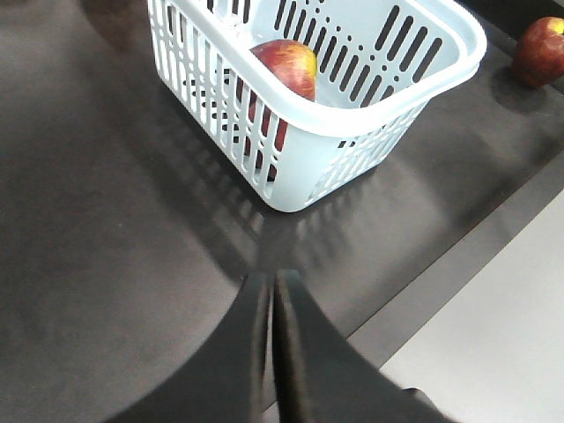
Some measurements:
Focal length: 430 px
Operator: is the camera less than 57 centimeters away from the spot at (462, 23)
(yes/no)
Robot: yes
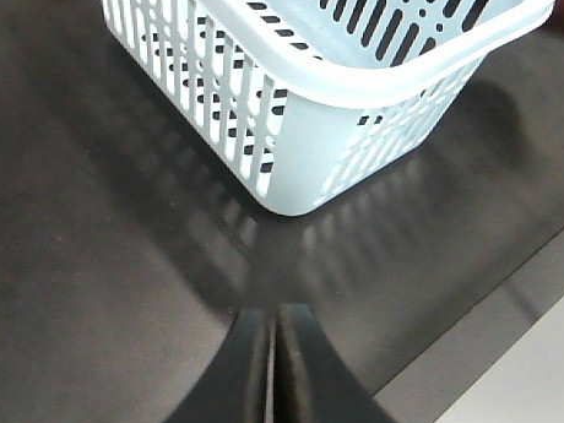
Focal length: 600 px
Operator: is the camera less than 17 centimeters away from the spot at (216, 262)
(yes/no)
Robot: no
